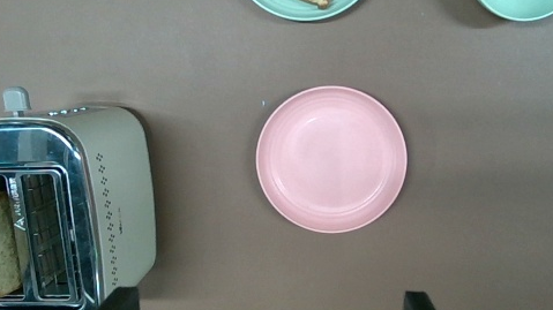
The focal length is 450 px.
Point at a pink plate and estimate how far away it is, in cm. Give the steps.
Position in the image: (330, 159)
Edge pixels: (256, 160), (406, 160)
Size in the image = 406 - 256 = 150 px
True size ≈ 20.1 cm
Distance = focal length * true size / size in the image = 450 * 20.1 / 150 = 60.3 cm
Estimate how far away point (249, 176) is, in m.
0.63
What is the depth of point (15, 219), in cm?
47.4
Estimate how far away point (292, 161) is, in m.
0.62
